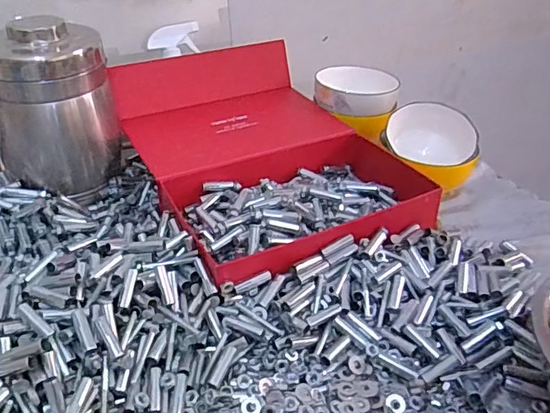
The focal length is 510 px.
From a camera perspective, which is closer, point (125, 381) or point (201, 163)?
point (125, 381)

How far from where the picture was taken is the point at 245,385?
46.0 centimetres

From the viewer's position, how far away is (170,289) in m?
0.497

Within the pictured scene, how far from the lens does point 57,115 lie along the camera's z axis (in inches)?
25.15

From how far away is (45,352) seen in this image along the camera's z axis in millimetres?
418

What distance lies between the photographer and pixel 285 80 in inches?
33.64

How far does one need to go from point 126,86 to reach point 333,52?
0.457 m

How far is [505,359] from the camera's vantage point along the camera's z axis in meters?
0.502

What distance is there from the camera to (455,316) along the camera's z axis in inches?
20.76

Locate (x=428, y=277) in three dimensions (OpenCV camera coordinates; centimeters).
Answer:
(16.5, 7.6, 56.0)

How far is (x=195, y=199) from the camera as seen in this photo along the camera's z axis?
631 millimetres

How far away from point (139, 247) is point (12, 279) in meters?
0.128

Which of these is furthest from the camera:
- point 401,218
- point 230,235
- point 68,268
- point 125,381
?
point 401,218

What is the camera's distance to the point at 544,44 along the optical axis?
176.9cm

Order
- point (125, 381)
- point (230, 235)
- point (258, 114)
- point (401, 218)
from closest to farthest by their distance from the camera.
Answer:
point (125, 381) < point (230, 235) < point (401, 218) < point (258, 114)

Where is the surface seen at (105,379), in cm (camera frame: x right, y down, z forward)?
(-14.5, 14.8, 43.6)

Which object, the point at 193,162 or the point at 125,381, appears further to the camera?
the point at 193,162

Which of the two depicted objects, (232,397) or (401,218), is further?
(401,218)

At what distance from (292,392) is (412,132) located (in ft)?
1.506

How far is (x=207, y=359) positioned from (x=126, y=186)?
0.311 metres

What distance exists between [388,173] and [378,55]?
459 mm

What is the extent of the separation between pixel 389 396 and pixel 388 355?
0.140 feet

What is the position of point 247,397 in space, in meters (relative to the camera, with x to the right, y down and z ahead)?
(-0.024, 0.166, 0.448)
